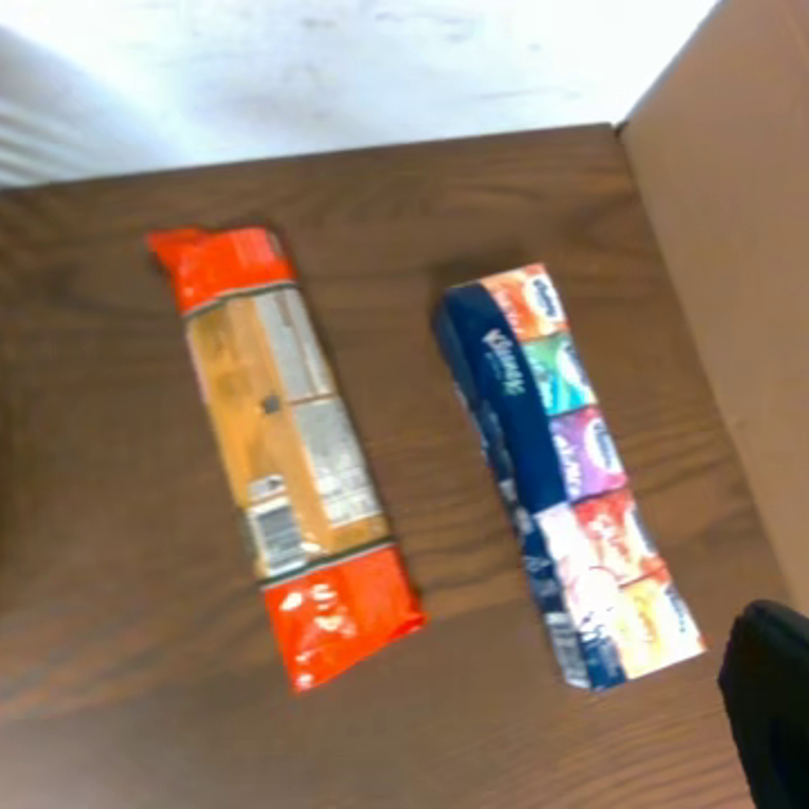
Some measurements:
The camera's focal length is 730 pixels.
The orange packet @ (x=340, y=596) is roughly 0.085 meters across.
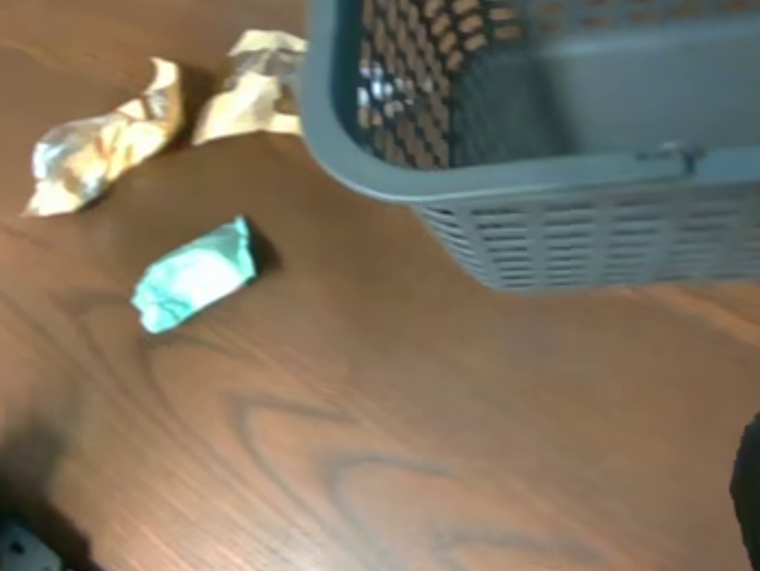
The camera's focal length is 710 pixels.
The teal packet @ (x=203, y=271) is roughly 0.053 meters across.
